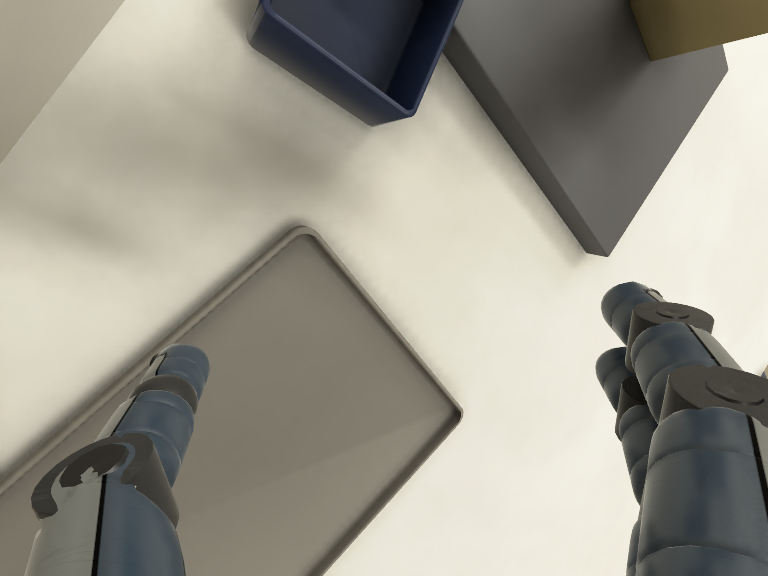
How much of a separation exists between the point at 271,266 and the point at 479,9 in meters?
0.212

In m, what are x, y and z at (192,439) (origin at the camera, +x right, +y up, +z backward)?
(-0.127, -0.101, -0.242)

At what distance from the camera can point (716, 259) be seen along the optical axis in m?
0.540

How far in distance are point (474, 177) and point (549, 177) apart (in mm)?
68

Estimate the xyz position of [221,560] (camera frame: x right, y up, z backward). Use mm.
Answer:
(-123, -207, -277)

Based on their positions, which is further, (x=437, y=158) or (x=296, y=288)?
(x=437, y=158)

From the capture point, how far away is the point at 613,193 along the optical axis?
1.135 ft

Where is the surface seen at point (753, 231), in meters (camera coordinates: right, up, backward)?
(0.582, 0.089, -0.574)

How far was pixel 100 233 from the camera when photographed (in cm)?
19.3

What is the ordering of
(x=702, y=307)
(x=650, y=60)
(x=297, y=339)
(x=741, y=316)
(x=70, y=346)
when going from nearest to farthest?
(x=70, y=346), (x=297, y=339), (x=650, y=60), (x=702, y=307), (x=741, y=316)

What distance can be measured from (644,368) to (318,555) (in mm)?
345

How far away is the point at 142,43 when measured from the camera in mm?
181

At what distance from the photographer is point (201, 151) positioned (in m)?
0.205

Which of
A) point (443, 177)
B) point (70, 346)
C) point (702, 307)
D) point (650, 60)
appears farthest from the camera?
point (702, 307)

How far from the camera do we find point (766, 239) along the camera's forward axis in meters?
0.606

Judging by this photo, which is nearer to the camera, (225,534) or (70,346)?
(70,346)

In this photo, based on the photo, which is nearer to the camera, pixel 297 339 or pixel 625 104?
pixel 297 339

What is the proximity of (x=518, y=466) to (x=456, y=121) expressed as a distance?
1.286 feet

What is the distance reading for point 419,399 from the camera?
1.080 ft

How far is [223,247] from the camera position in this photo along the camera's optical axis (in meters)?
0.223

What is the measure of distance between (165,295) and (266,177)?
92 mm

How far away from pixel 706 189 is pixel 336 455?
557 mm

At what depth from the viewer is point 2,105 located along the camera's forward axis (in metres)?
0.087
